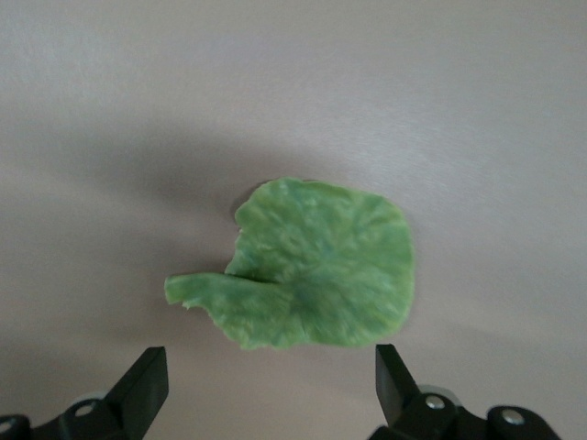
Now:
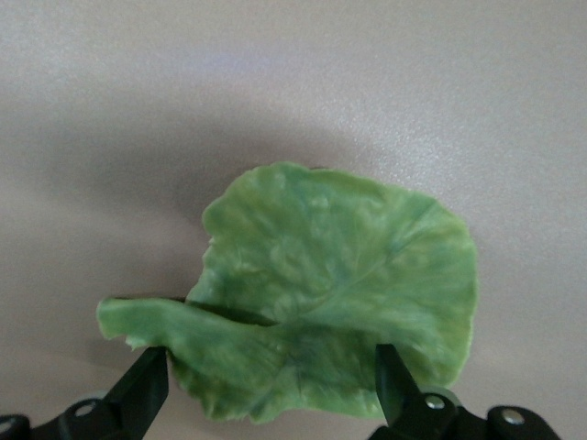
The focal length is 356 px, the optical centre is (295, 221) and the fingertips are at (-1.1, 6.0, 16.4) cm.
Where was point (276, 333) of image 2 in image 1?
[286, 288]
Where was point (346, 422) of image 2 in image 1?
[336, 351]
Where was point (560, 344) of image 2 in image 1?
[479, 291]
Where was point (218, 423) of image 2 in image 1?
[250, 350]
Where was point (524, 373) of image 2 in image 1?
[455, 312]
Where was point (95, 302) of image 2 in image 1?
[163, 276]
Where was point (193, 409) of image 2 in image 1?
[231, 346]
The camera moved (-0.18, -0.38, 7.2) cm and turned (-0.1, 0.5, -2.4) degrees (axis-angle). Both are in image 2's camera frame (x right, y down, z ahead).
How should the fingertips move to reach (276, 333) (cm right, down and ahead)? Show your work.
In image 1: (286, 288)
Lens distortion: small
Without the rotation = (286, 288) rotated by (0.1, -0.5, 2.4) degrees = (280, 287)
Shift in y = 287 − 333 = -46 px
Pixels from centre = 287 − 221 = 66 px
Depth = (focal length × move down − pixels from centre × move ahead) / shift = (356 × (-0.38) − 66 × 7.2) / (-46) = (-135.28 − 475.2) / (-46) = -610.48 / (-46) = 13.3 cm
Right of the camera = (x − centre x) × depth / focal length = (276 − 295) × 13.3 / 356 = -0.7 cm
Down from the camera = (y − centre y) × depth / focal length = (333 − 221) × 13.3 / 356 = 4.2 cm
From the fingertips = (right, down, depth) − fingertips = (-0.7, 4.2, 13.3) − (-1.1, 6.0, 16.4) = (0.4, -1.8, -3.1) cm
Is that point where the fingertips would close? no
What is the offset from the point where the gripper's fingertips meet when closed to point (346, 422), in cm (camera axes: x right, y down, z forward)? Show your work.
In image 1: (336, 351)
Lens distortion: small
Without the rotation = (336, 351) rotated by (0.1, -0.5, 2.4) degrees = (327, 352)
Shift in y = 352 − 422 = -70 px
Pixels from centre = 352 − 221 = 131 px
Depth = (focal length × move down − pixels from centre × move ahead) / shift = (356 × (-0.38) − 131 × 7.2) / (-70) = (-135.28 − 943.2) / (-70) = -1078.48 / (-70) = 15.4 cm
Right of the camera = (x − centre x) × depth / focal length = (346 − 295) × 15.4 / 356 = 2.2 cm
Down from the camera = (y − centre y) × depth / focal length = (422 − 221) × 15.4 / 356 = 8.7 cm
From the fingertips = (right, down, depth) − fingertips = (2.2, 8.7, 15.4) − (-1.1, 6.0, 16.4) = (3.3, 2.7, -1.0) cm
Is that point where the fingertips would close? no
